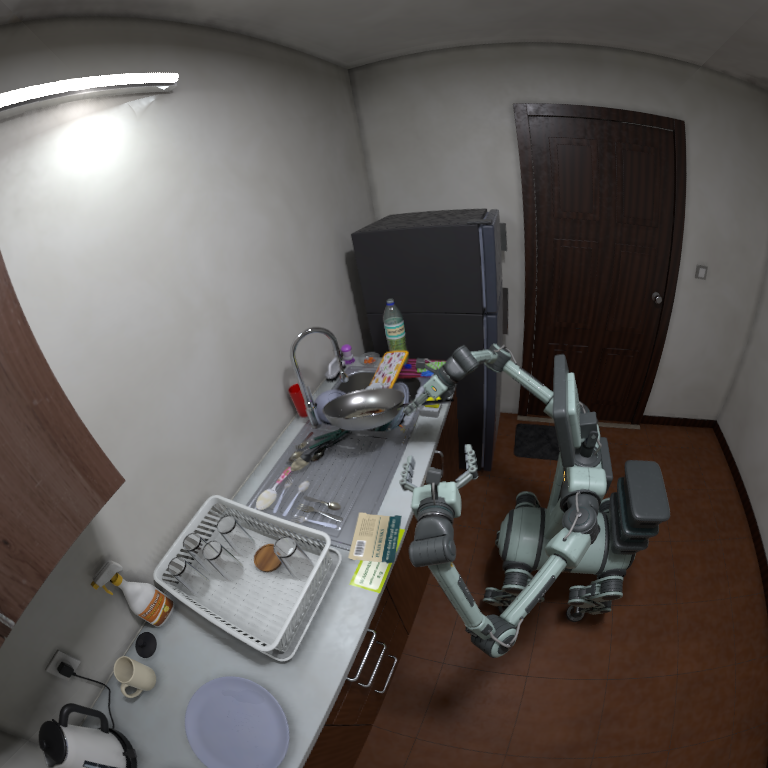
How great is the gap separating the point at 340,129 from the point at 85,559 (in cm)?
206.2

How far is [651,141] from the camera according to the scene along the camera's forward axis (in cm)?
110.1

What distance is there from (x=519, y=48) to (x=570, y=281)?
137.5 centimetres

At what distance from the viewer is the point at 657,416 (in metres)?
1.996

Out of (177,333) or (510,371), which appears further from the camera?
(510,371)

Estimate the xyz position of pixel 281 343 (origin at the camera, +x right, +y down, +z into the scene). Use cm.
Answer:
(-39.4, -15.6, 128.4)

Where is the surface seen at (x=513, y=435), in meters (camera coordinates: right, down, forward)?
(0.906, 0.360, 2.285)

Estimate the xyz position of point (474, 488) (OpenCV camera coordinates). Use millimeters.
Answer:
(550, 635, 1987)

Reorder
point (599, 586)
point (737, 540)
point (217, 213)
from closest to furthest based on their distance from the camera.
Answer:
point (217, 213), point (599, 586), point (737, 540)

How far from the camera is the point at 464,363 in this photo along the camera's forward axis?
0.892 meters

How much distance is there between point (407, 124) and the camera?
1557mm

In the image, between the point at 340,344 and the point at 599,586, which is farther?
the point at 340,344

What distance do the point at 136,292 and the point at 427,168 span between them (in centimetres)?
164.9

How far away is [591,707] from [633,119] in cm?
277.6

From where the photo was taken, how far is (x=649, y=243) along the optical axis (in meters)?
1.431

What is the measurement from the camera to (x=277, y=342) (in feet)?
4.137

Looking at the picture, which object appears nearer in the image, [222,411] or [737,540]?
[222,411]

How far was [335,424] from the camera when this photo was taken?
41.02 inches

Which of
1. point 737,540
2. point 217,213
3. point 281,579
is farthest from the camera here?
point 737,540

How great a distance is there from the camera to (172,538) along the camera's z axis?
2.688 ft

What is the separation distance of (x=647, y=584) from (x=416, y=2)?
2.771 m

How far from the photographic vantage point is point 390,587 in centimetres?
92.2

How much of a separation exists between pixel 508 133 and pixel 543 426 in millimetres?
1916
